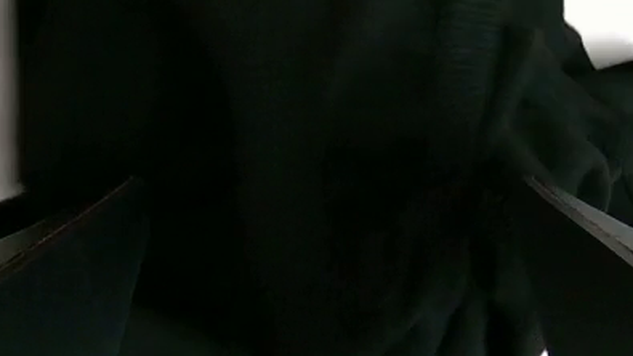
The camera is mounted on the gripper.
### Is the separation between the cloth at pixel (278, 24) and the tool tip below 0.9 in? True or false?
false

